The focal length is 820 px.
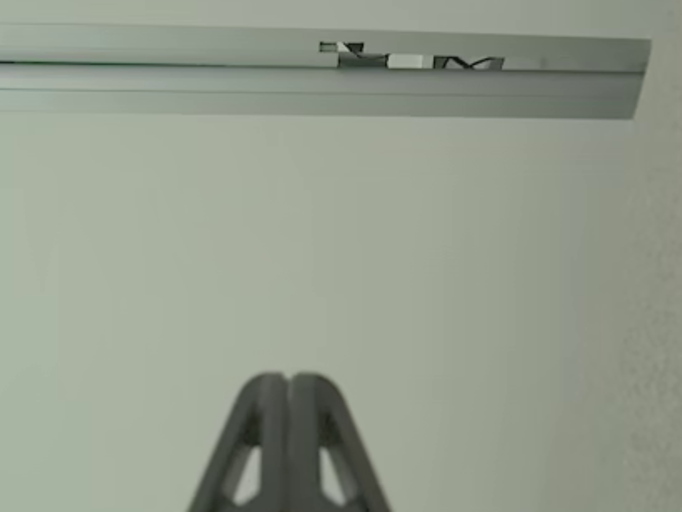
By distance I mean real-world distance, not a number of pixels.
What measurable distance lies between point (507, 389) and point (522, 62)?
0.324 metres

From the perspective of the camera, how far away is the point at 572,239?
0.750 m

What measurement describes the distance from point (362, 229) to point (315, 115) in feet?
0.366

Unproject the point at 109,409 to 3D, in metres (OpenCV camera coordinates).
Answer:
(-0.242, 0.159, 0.836)

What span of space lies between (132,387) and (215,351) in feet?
0.331

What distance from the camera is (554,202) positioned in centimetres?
73.3

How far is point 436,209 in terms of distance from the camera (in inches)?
28.94

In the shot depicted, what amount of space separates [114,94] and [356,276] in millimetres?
263

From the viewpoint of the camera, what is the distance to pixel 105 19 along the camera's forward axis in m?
0.651

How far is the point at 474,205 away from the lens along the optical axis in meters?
0.734

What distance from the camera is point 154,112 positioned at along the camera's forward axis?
0.686 metres

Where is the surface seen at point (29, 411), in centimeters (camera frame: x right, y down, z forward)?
(-32.8, 16.1, 83.6)

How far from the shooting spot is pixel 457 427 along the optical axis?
0.855 metres

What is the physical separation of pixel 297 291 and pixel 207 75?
8.31 inches

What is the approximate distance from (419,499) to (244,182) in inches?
16.55

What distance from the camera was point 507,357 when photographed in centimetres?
81.0

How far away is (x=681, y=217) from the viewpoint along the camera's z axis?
0.319 m

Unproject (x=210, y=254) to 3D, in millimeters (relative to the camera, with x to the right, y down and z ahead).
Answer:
(-119, -2, 751)
